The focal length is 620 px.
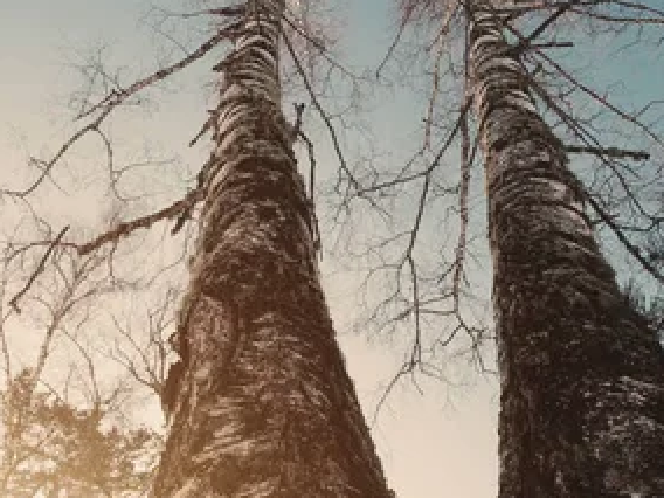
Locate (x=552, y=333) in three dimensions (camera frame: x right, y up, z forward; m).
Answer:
(0.62, -0.24, 1.71)

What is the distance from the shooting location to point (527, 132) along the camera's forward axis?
2.88 metres

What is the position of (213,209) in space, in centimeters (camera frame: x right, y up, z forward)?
(-41, 14, 222)

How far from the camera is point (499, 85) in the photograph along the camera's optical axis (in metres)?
3.54

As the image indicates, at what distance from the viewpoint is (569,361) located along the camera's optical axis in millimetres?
1614

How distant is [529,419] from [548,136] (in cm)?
167

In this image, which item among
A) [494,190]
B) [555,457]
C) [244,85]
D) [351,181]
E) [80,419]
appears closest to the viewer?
[555,457]

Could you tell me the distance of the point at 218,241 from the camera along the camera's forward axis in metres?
1.96

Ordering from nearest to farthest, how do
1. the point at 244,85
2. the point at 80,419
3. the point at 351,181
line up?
1. the point at 244,85
2. the point at 351,181
3. the point at 80,419

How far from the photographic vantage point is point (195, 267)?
1.96 metres

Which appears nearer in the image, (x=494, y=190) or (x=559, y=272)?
(x=559, y=272)

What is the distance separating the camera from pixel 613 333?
1.65m

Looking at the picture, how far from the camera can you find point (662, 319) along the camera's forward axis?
205cm

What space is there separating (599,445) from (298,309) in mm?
815

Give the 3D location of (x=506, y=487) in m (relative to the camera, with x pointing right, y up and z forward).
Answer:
(0.43, -0.59, 1.51)

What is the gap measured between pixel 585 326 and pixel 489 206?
3.11 feet

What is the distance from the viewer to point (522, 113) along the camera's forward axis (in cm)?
310

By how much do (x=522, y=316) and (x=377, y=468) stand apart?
0.74m

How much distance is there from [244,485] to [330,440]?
209 millimetres

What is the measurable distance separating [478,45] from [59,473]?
8324mm

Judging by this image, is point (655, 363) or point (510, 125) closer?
point (655, 363)

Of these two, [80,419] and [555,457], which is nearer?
[555,457]

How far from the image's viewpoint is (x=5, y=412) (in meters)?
9.59
